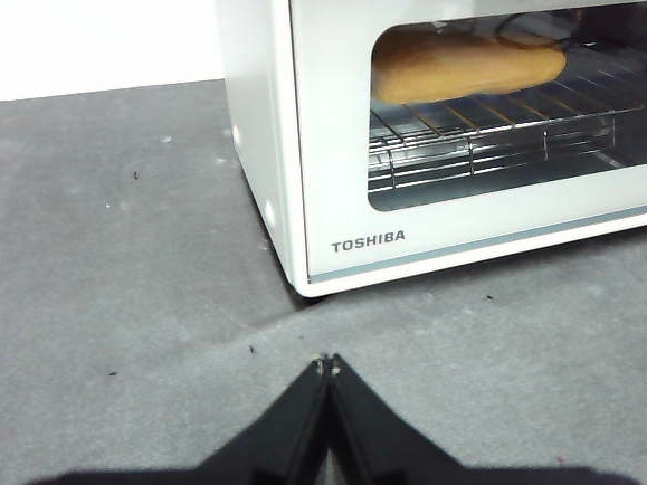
In the eye-in-hand camera, how far vertically is the corn near (465, 66) from the gripper's approach line, in inches? Tell me briefly. 3.1 inches up relative to the gripper axis.
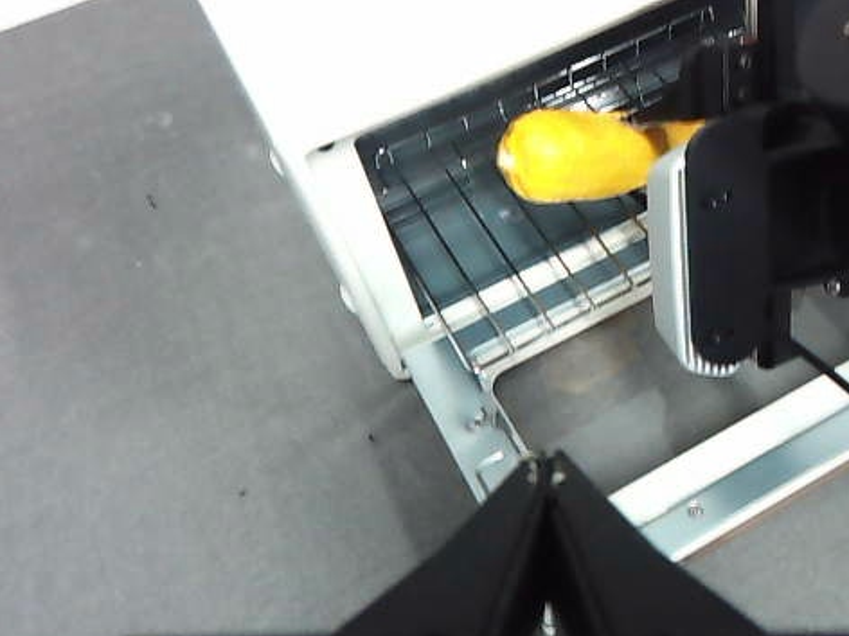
In the eye-in-hand camera, how far vertically is the corn from the gripper's approach line, in inches? Tell me briefly. 0.7 inches up relative to the gripper axis.
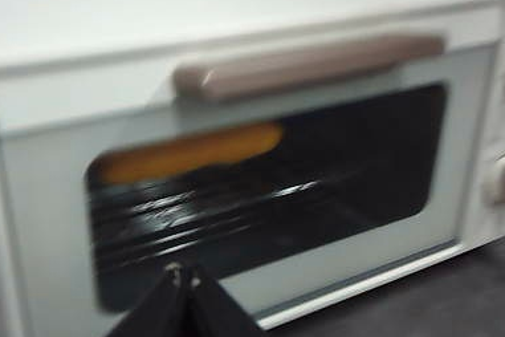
In the eye-in-hand camera, how far vertically is the bar handle from the gripper's approach line, in inches? Tell me briefly. 0.8 inches up relative to the gripper axis.
